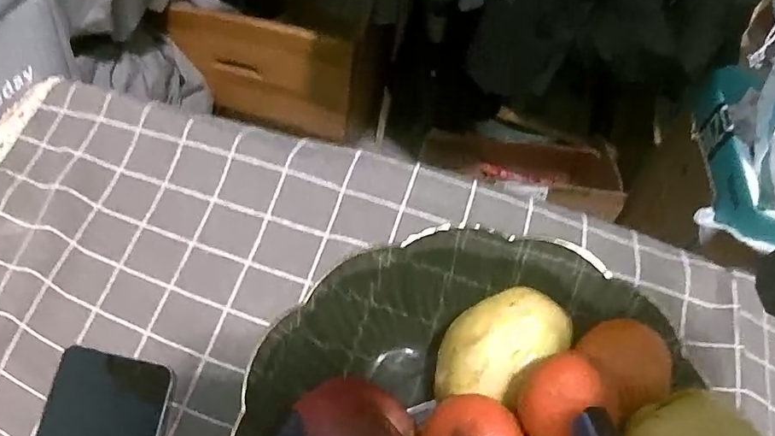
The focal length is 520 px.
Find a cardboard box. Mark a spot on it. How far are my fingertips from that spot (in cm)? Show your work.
Where the fingertips would meet: pixel (434, 414), depth ≈ 13.1 cm
Cardboard box: pixel (545, 165), depth ≈ 75.3 cm
Ahead = object depth - fingertip depth = 75.3 - 13.1 = 62.2 cm
Right of the fingertips ≈ 16.4 cm
Down from the fingertips ≈ -20.1 cm
Straight-line distance = sqrt(ahead^2 + right^2 + down^2) = sqrt(62.2^2 + 16.4^2 + (-20.1)^2) = 67.4 cm
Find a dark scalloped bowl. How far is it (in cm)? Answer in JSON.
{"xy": [379, 315], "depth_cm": 30.3}
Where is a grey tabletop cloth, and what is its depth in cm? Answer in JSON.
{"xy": [128, 227], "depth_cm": 29.9}
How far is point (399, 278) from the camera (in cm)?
31.0
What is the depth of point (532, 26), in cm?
44.7
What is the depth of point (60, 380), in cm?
23.7
